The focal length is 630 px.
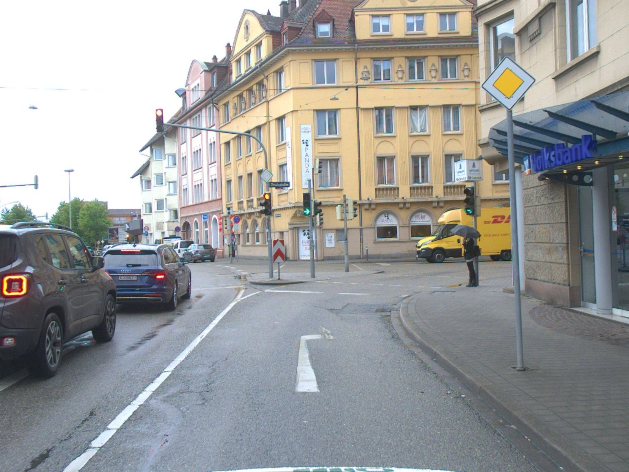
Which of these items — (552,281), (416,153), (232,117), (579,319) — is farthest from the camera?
(232,117)

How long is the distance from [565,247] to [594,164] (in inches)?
90.7

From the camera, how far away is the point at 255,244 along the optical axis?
50.4m

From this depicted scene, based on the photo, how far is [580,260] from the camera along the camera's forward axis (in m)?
12.3

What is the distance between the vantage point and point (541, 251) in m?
13.8

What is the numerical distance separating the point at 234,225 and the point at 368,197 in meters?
10.5

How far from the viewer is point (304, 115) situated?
141ft

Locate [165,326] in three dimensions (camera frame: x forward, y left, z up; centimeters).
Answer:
(1106, 260, -151)

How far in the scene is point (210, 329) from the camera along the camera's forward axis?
10.7m

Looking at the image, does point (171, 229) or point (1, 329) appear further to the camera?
point (171, 229)

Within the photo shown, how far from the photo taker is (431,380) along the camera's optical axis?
6.83m

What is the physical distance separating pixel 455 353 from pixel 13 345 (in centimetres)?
493

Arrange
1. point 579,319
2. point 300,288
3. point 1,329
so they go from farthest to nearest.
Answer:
point 300,288 → point 579,319 → point 1,329

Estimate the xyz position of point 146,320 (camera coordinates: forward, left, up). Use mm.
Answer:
(11827, 3144, -1497)

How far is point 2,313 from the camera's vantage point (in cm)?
642

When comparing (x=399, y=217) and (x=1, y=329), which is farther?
(x=399, y=217)

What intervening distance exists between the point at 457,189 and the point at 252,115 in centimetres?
1677

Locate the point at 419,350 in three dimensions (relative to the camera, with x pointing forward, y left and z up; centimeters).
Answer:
(862, -142, -148)

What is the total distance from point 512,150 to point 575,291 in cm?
291

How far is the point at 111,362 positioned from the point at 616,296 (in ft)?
27.7

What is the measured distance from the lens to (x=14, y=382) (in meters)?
6.66

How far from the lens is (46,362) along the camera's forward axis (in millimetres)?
6667

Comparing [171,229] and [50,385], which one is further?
[171,229]
